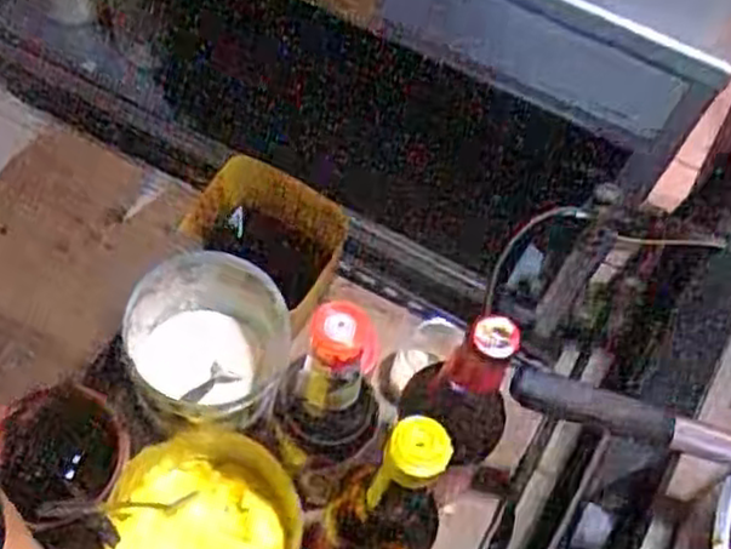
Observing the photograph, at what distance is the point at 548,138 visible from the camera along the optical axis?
111.2 centimetres

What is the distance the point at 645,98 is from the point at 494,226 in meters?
0.359

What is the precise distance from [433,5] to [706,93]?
0.314 m

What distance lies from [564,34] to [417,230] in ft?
1.591

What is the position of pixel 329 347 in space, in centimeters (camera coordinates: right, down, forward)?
(-2.0, 4.0, 47.1)

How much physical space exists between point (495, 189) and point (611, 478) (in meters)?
0.511

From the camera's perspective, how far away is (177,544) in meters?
0.631

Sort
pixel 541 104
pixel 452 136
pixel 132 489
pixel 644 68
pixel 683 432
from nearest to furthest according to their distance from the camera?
pixel 683 432, pixel 132 489, pixel 644 68, pixel 541 104, pixel 452 136

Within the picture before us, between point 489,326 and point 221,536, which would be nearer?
point 489,326

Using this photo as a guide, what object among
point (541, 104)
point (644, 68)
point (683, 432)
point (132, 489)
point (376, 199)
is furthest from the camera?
point (376, 199)

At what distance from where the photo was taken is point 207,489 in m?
0.680

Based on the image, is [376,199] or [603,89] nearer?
[603,89]

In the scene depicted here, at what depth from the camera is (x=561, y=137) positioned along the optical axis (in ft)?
3.617

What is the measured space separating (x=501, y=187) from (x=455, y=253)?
0.661ft

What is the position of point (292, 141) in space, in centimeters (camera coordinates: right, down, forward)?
(-11.2, -20.5, 132.2)

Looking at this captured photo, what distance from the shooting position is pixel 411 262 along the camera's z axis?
145.8 cm

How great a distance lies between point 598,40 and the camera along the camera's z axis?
97.3cm

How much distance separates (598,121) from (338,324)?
696mm

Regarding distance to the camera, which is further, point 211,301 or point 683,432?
point 211,301

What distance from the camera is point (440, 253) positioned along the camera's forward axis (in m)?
1.421

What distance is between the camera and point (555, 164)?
1.141 m

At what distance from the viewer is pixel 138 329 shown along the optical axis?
66.4 centimetres

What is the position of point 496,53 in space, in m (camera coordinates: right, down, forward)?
(0.150, -0.256, 1.022)
